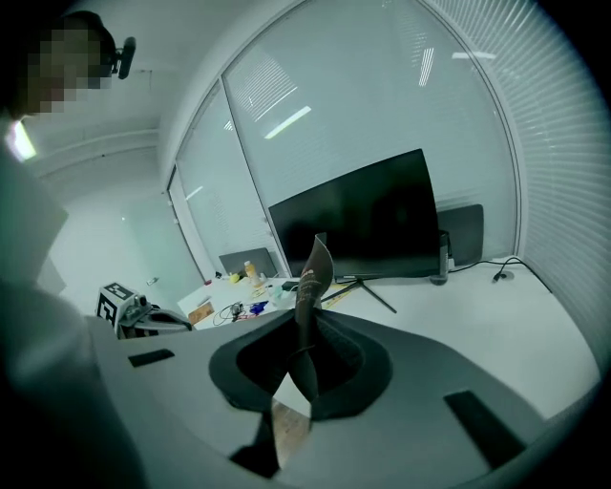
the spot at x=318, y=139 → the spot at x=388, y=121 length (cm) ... 30.0
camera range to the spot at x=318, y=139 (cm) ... 56.8
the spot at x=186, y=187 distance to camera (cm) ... 144.6
